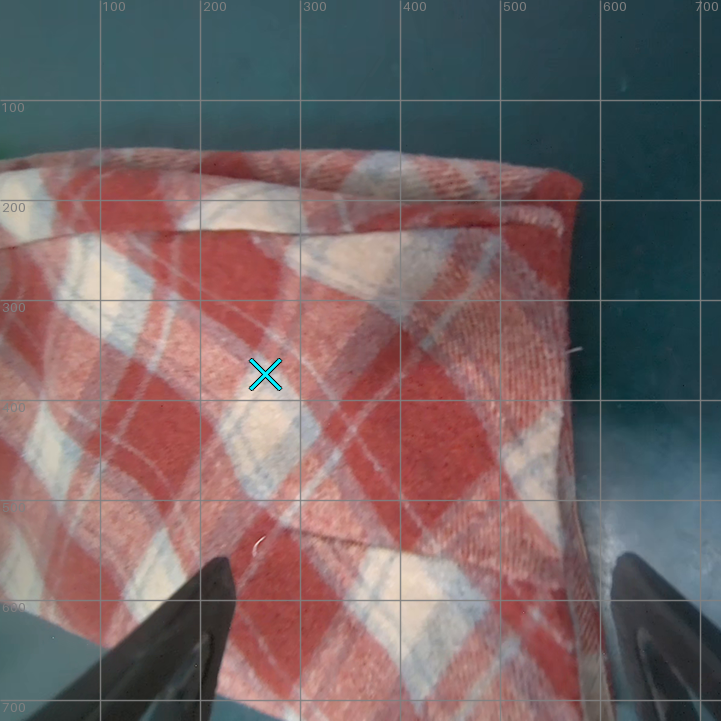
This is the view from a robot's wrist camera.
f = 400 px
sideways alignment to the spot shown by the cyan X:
left by 2.2 in
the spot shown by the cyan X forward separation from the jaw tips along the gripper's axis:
3.0 in
